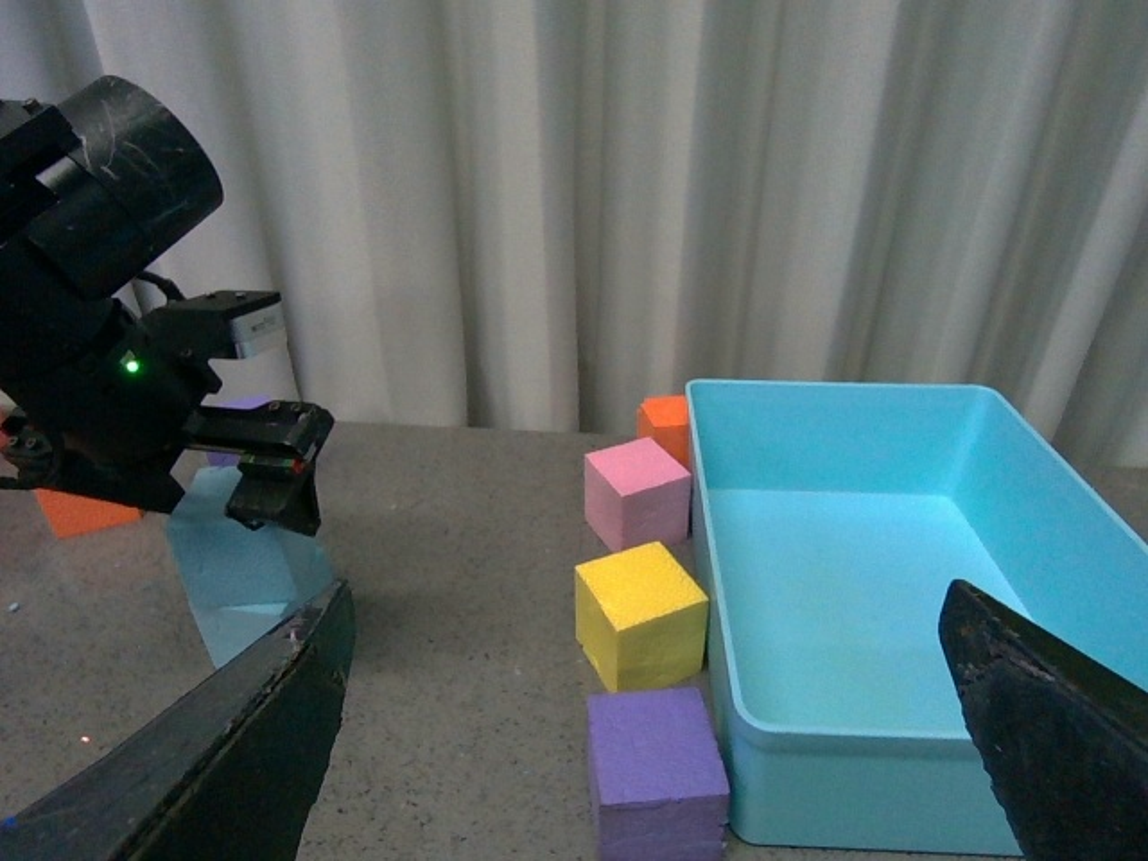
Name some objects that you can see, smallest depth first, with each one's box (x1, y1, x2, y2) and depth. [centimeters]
1. purple cube: [588, 687, 730, 861], 30.9 cm
2. yellow cube: [576, 542, 709, 692], 39.5 cm
3. pink cube: [585, 438, 692, 552], 50.2 cm
4. orange cube: [34, 488, 142, 538], 55.1 cm
5. light blue plastic bin: [687, 380, 1148, 854], 57.1 cm
6. orange cube: [637, 395, 691, 468], 59.1 cm

